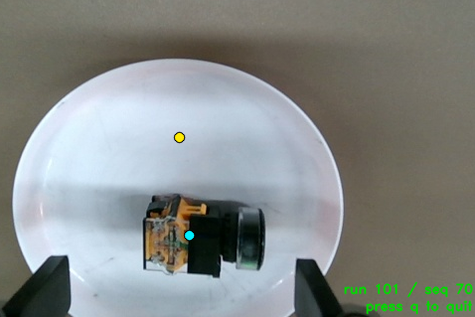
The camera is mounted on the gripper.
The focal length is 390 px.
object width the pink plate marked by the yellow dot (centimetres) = 18.4
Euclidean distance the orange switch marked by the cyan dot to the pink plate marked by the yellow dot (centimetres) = 5.4
